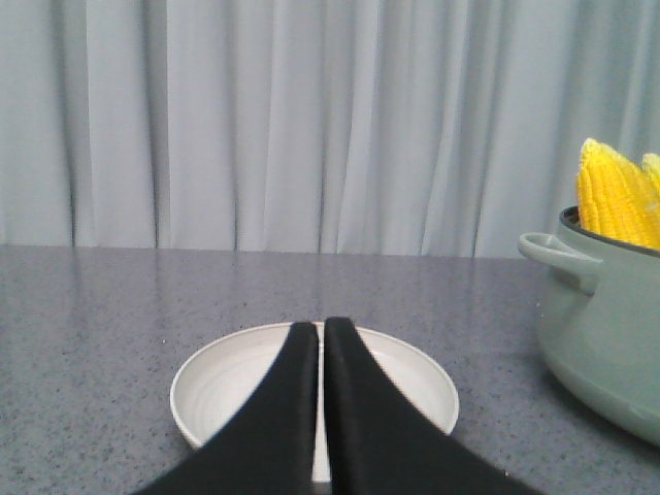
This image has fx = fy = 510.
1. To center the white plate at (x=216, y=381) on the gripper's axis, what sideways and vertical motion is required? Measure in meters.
left by 0.074 metres, down by 0.179 metres
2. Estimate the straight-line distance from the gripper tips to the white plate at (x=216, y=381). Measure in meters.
0.291 metres
